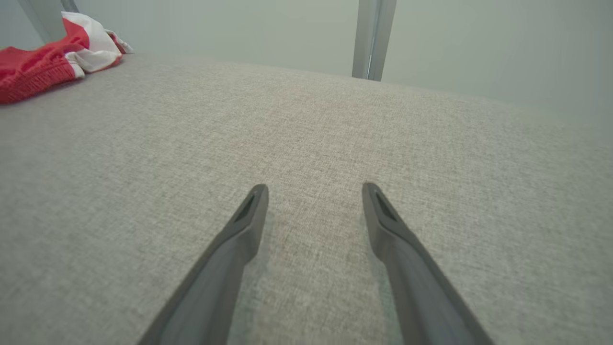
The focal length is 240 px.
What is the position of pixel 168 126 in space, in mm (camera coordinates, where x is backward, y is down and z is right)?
(-175, -33, -102)

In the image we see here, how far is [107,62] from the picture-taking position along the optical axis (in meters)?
0.290

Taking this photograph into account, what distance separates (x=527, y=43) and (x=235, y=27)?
0.638 meters

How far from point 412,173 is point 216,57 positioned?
2.355 ft

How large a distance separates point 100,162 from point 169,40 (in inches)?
29.59

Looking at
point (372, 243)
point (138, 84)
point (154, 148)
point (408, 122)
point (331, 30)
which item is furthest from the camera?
point (331, 30)

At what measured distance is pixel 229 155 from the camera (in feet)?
0.483

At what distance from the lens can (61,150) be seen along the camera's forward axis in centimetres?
15.9

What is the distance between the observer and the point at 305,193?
0.404 ft

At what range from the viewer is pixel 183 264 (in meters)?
0.097

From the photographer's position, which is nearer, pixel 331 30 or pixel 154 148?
pixel 154 148

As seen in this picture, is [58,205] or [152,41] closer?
[58,205]

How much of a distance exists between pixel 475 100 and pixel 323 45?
0.422 meters

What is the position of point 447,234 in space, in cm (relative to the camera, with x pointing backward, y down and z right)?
(-10.5, 2.8, 6.4)

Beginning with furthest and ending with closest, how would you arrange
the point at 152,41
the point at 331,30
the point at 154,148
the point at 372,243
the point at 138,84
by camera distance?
the point at 152,41, the point at 331,30, the point at 138,84, the point at 154,148, the point at 372,243

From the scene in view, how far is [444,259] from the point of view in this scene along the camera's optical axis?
0.317ft

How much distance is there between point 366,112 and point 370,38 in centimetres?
41.4

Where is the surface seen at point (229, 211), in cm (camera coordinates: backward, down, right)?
(-11.6, 2.0, -3.7)

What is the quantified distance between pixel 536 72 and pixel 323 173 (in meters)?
0.567

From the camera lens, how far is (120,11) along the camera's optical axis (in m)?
0.711

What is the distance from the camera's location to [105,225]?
112 millimetres

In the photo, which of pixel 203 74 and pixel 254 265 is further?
pixel 203 74

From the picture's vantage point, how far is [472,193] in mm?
123
